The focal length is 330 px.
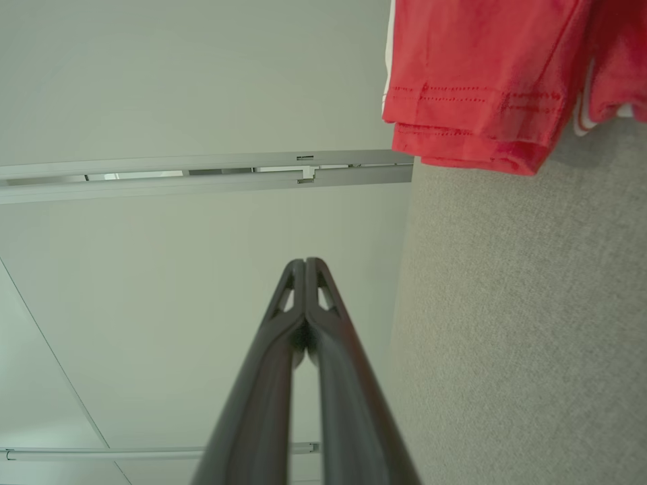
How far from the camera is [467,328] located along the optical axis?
0.235 meters

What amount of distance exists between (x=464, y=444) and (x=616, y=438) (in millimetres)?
135

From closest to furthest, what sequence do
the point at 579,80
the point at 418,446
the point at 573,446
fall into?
the point at 579,80
the point at 573,446
the point at 418,446

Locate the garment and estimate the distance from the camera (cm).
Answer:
[490, 81], 12.1 cm

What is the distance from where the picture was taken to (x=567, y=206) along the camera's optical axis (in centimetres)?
14.8

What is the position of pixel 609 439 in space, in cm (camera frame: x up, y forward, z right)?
(-7.9, 13.6, 11.5)

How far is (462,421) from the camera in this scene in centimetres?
24.8

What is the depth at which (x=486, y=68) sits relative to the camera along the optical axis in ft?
0.397

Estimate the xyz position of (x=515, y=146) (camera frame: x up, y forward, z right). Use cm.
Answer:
(3.6, 12.9, 7.2)

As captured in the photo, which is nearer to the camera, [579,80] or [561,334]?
[579,80]

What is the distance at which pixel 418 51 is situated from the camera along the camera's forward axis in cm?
14.6

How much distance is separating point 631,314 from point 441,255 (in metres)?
0.144

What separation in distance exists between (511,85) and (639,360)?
0.108 meters

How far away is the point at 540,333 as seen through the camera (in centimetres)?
17.0

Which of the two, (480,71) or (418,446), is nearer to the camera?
(480,71)

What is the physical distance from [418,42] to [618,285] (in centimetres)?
12.5

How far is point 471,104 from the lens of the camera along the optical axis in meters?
0.133

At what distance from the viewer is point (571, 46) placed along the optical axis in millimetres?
102
